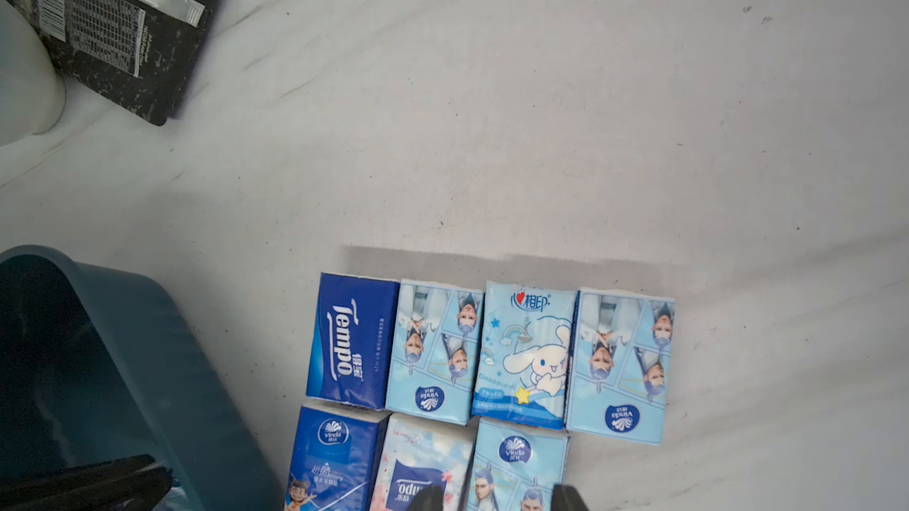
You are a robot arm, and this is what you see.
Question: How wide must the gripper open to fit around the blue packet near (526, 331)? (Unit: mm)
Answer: I'd put it at 49mm.

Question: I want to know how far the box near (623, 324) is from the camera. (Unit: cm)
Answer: Looks like 19.4cm.

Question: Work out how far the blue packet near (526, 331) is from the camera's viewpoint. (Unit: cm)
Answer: Roughly 20.0cm.

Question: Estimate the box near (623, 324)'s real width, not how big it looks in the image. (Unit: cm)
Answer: Best guess: 5.0cm.

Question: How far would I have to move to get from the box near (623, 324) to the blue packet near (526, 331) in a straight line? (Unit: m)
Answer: Roughly 0.052m.

